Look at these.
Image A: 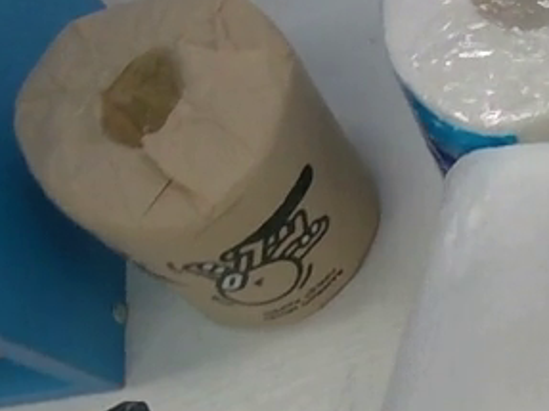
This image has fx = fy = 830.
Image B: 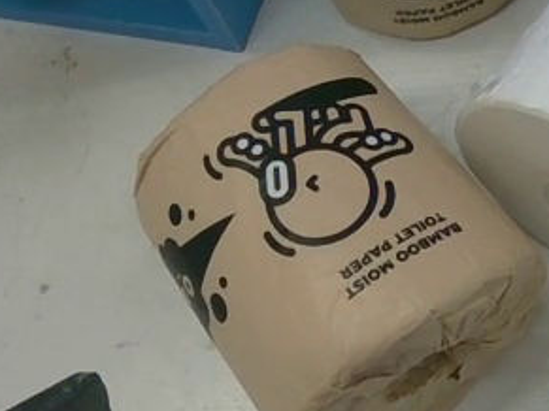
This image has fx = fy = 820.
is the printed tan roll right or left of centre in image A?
Left
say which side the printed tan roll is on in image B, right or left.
Right
